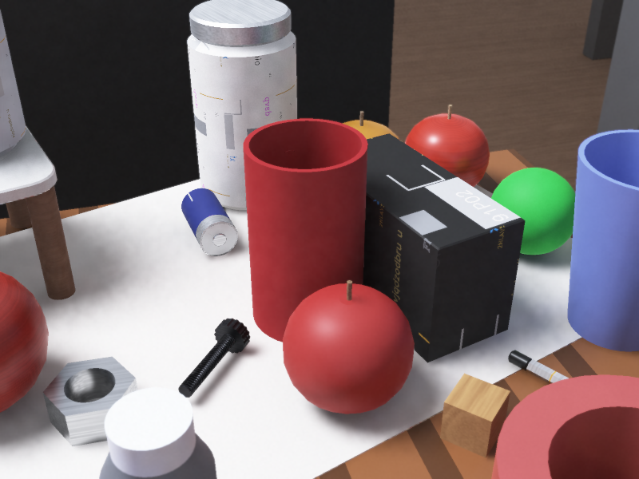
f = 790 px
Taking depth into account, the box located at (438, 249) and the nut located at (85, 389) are 0.193 metres apart.
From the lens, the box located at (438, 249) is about 0.390 metres away.
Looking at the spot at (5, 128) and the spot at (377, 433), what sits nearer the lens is the spot at (377, 433).
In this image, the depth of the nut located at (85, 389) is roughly 0.401 metres.
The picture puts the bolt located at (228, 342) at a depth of 0.427 metres.
